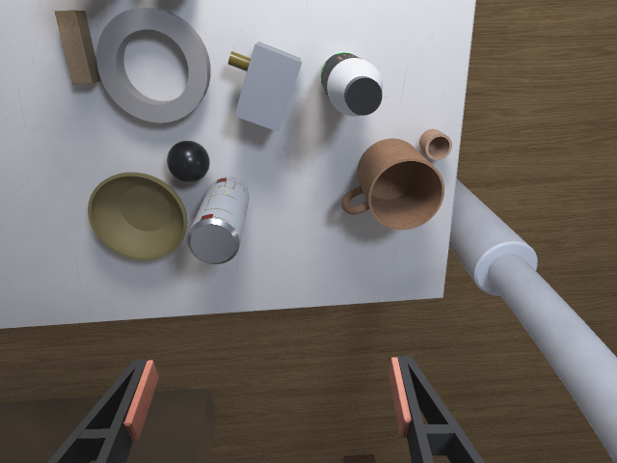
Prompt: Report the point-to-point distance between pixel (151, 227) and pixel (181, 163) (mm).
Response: 124

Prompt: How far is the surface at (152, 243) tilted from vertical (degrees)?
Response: 45

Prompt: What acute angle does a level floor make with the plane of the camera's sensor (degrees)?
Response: 27

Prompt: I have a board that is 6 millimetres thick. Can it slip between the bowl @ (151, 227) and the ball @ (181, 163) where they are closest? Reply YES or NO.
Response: YES

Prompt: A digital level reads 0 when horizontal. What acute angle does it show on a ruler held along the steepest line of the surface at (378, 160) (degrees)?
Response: 90

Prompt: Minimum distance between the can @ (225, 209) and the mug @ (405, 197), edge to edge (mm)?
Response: 115

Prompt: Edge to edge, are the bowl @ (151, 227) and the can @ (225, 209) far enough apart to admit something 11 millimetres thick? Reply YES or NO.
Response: YES

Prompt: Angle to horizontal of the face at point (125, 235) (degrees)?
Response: 43

